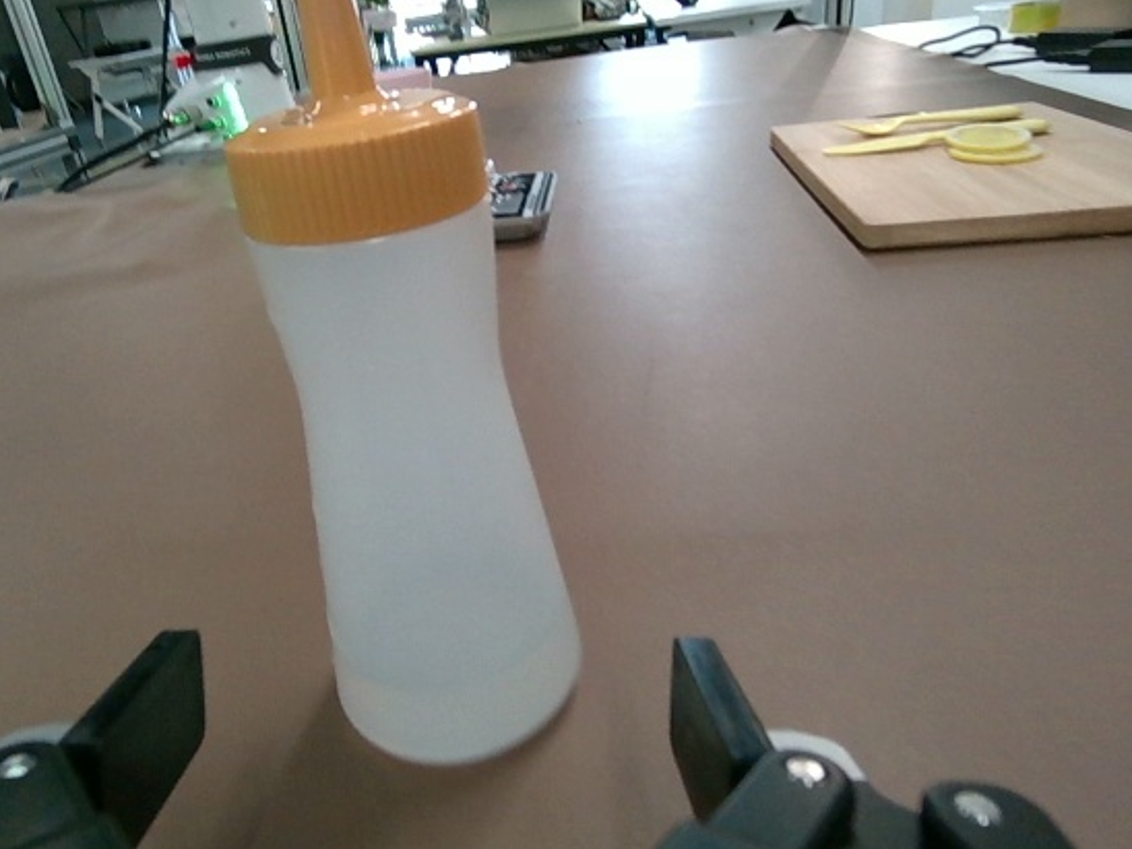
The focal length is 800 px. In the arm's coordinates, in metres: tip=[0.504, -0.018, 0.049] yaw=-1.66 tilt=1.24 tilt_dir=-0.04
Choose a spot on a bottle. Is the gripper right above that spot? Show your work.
Bottle: pixel (420, 482)
Spot straight below the gripper: (486, 829)
Error right in the picture ≈ -0.002 m
Error up in the picture ≈ 0.027 m
Picture right, in the arm's axes = (cos(yaw), sin(yaw)) = (cos(-1.66), sin(-1.66)) = (-0.089, -0.996)
Picture up, in the arm's axes = (-sin(yaw), cos(yaw)) = (0.996, -0.089)
Move = error right × picture right + error up × picture up = -0.002 × (-0.089, -0.996) + 0.027 × (0.996, -0.089) = (0.027, 0.000) m
New position = tip + move = (0.504, -0.018) + (0.027, 0.000) = (0.531, -0.018) m
Length of the move = √(0.027² + 0.000²) = 0.027 m
Lined up (within 0.02 m)? 0.027 ≥ 0.02, so no
